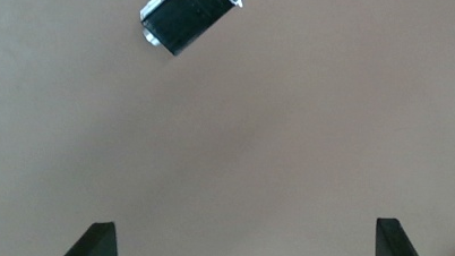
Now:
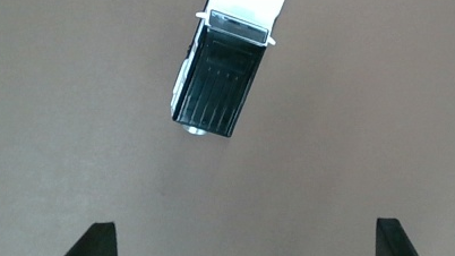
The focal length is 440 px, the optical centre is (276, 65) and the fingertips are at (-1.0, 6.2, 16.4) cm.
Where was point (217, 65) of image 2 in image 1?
out of view
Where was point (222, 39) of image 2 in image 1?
out of view
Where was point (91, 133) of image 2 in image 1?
[64, 1]
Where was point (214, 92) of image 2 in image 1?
[182, 17]
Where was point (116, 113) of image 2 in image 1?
out of view
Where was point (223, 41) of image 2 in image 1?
out of view
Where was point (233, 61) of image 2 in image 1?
[207, 3]
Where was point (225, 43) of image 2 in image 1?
out of view
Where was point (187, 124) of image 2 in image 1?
[149, 30]
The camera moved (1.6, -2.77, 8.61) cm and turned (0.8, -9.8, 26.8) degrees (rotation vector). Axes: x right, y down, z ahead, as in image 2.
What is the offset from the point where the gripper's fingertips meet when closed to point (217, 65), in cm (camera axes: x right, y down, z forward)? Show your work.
Match in image 1: out of view, so can't triangulate
Depth ≈ 29.6 cm
Right of the camera = (x - centre x) × depth / focal length = (217 - 276) × 29.6 / 440 = -4.0 cm
Down from the camera = (y - centre y) × depth / focal length = (65 - 65) × 29.6 / 440 = 0.0 cm
From the fingertips = (right, down, depth) - fingertips = (-4.0, 0.0, 29.6) - (-1.0, 6.2, 16.4) = (-3.0, -6.2, 13.2) cm
If I closed now, would that point be between the fingertips? no
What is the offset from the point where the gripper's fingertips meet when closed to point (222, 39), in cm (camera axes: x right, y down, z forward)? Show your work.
Match in image 1: out of view, so can't triangulate
Depth ≈ 29.2 cm
Right of the camera = (x - centre x) × depth / focal length = (222 - 276) × 29.2 / 440 = -3.6 cm
Down from the camera = (y - centre y) × depth / focal length = (39 - 65) × 29.2 / 440 = -1.7 cm
From the fingertips = (right, down, depth) - fingertips = (-3.6, -1.7, 29.2) - (-1.0, 6.2, 16.4) = (-2.6, -7.9, 12.8) cm
If I closed now, would that point be between the fingertips? no
